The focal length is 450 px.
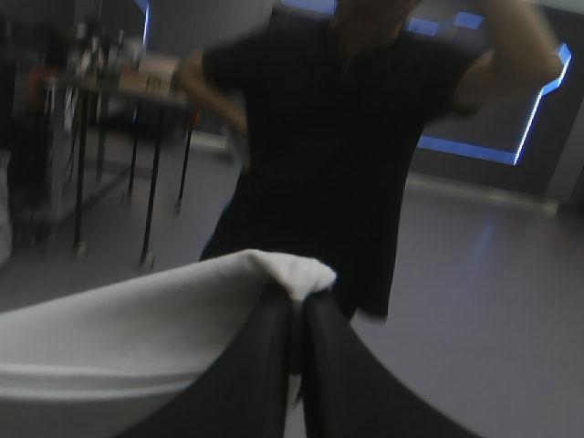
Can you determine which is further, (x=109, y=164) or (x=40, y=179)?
(x=109, y=164)

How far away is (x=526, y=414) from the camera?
195.7cm

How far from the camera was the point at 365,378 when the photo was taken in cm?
7.6

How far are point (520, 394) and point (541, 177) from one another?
3.373m

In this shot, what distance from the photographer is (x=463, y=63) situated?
674 mm

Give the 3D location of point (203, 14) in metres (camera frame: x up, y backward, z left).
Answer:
(1.765, -4.353, 0.845)

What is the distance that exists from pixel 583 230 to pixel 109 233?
16.474 feet

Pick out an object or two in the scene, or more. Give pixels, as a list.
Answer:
- T-shirt (138, 319)

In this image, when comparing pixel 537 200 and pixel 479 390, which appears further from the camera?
pixel 537 200

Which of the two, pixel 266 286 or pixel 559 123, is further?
pixel 559 123

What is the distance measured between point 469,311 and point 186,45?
3.425 meters

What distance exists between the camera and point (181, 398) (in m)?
0.069

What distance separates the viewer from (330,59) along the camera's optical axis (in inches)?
27.56

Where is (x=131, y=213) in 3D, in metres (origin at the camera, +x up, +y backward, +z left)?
(-0.123, -3.716, 1.308)

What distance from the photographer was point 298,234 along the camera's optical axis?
2.551 ft

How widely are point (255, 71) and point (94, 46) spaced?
1.999m

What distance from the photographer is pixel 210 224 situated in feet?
12.527

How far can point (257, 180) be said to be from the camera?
2.534 feet
